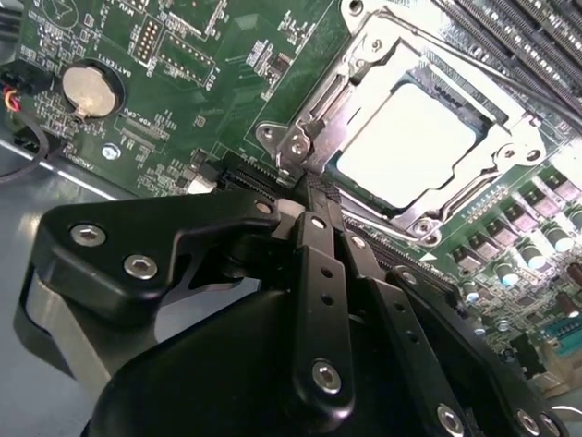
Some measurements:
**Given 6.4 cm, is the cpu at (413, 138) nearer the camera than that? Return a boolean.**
False

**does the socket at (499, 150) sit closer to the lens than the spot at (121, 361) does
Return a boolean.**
False

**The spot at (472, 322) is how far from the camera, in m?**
0.210 m

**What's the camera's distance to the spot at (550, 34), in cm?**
12.3 cm

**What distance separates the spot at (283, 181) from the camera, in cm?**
16.3 cm

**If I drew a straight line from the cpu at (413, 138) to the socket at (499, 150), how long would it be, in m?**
0.035 m

